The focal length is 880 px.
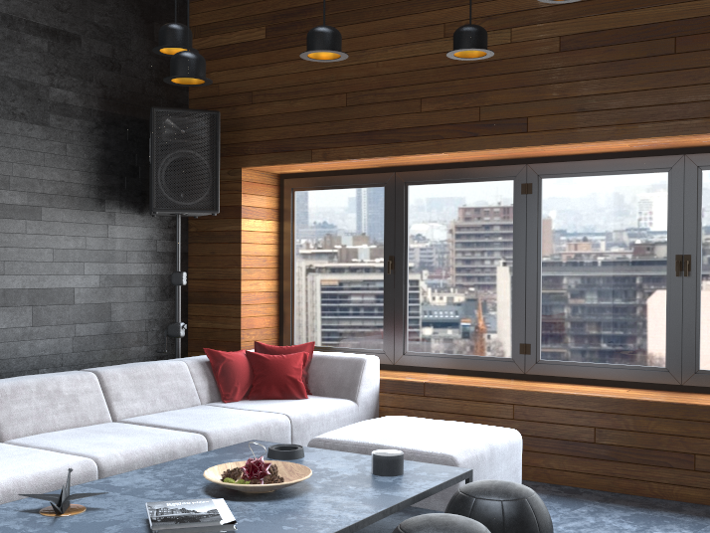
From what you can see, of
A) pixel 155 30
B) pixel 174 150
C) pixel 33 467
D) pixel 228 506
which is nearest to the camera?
pixel 228 506

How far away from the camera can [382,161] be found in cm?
588

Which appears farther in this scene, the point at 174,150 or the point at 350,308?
the point at 350,308

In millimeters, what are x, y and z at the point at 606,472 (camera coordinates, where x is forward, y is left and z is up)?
(4924, -1406, -1156)

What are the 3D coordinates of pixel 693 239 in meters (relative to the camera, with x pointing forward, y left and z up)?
(5.13, -1.96, 0.16)

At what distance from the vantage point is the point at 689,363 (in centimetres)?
513

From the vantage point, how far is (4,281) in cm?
520

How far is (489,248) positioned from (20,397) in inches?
120

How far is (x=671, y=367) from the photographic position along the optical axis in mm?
5183

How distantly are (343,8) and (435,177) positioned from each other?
127 centimetres

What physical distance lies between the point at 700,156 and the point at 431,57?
1.71 metres

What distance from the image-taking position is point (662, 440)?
477 centimetres

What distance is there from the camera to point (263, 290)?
6.51 m

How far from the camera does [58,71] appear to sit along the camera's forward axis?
5.54m

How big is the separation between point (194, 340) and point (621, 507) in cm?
331

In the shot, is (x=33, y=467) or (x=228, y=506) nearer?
(x=228, y=506)

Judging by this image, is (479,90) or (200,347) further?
(200,347)

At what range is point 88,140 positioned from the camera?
5.75 metres

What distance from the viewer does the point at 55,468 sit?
3.49 metres

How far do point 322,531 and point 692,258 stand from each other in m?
3.31

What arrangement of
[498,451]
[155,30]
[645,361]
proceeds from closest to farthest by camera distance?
[498,451], [645,361], [155,30]

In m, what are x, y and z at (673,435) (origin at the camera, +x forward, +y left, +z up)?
(4.74, -1.72, -0.91)

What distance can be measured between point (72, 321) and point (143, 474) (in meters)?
2.48
